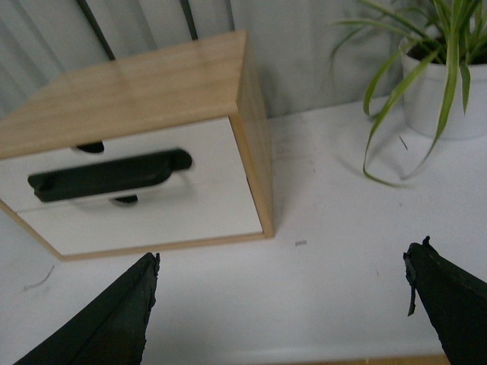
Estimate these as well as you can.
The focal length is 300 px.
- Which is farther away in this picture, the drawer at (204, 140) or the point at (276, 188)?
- The point at (276, 188).
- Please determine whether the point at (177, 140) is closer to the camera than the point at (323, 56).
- Yep.
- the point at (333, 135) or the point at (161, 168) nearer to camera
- The point at (161, 168).
